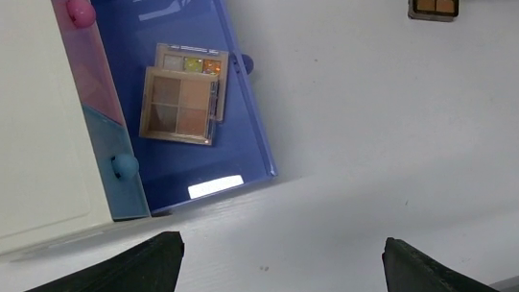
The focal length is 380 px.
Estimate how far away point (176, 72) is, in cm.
36.0
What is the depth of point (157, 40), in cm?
38.0
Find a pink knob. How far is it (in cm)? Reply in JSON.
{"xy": [80, 11], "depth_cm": 25.5}
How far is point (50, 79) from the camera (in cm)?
21.9
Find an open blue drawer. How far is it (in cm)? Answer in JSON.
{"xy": [195, 6], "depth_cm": 38.4}
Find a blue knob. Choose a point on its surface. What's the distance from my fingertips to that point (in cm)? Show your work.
Where the fingertips would meet: at (280, 243), depth ≈ 14.9 cm
Blue knob: at (125, 166), depth ≈ 25.6 cm
Forward = object depth - fingertip depth = 25.6 - 14.9 = 10.7 cm
Right of the fingertips ≈ -11.0 cm
Down from the fingertips ≈ -4.0 cm
Straight-line distance = sqrt(forward^2 + right^2 + down^2) = sqrt(10.7^2 + (-11.0)^2 + (-4.0)^2) = 15.9 cm
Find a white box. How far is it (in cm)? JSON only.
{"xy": [27, 111], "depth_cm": 21.8}
